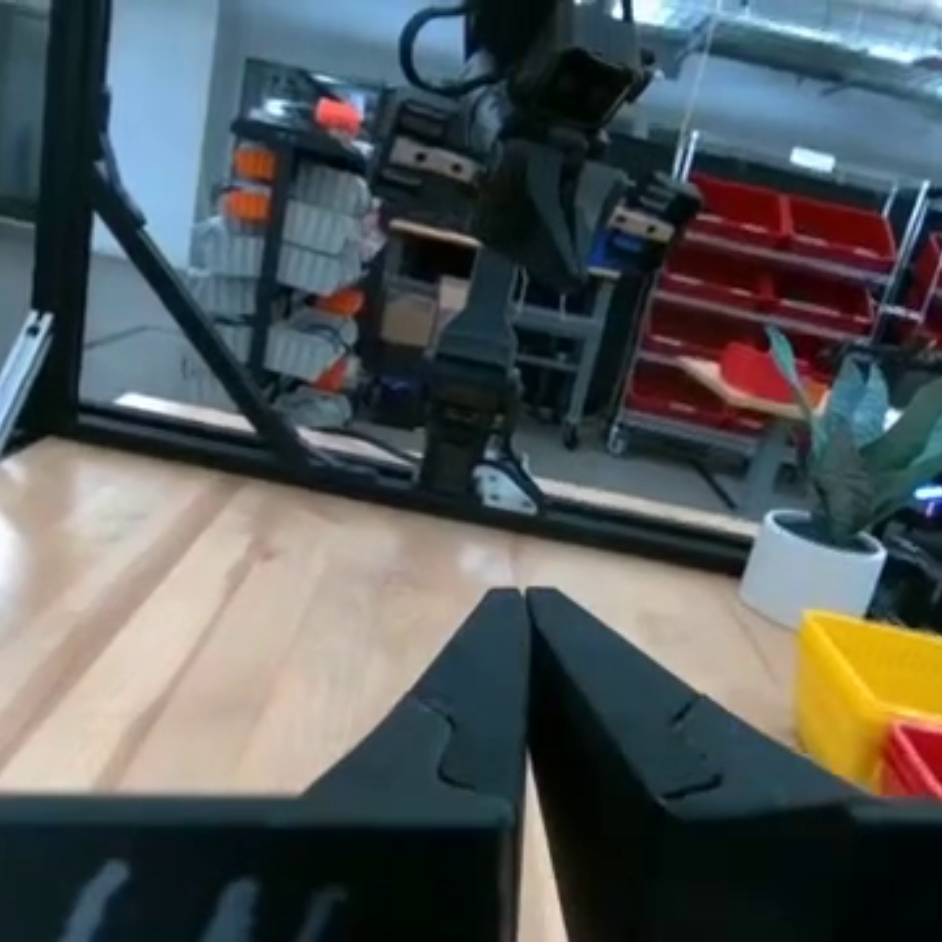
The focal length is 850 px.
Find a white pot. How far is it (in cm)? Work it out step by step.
Pixel: (804, 574)
Edge pixels: (792, 629), (822, 545)
Apparent size = √((822 - 792)² + (629 - 545)²) = 89 px
Real size ≈ 7.1 cm
Distance from the camera = focal length × real size / apparent size = 850 × 7.1 / 89 = 67.8 cm
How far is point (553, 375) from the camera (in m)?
4.44
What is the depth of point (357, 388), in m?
3.58
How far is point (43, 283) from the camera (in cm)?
70.4
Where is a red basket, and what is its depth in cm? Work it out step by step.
Pixel: (838, 234)
Edge pixels: (791, 222), (893, 247)
Apparent size = √((893 - 791)² + (247 - 222)²) = 105 px
Real size ≈ 50.5 cm
Distance from the camera = focal length × real size / apparent size = 850 × 50.5 / 105 = 408.8 cm
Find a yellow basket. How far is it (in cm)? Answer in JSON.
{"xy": [885, 663], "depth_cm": 51.6}
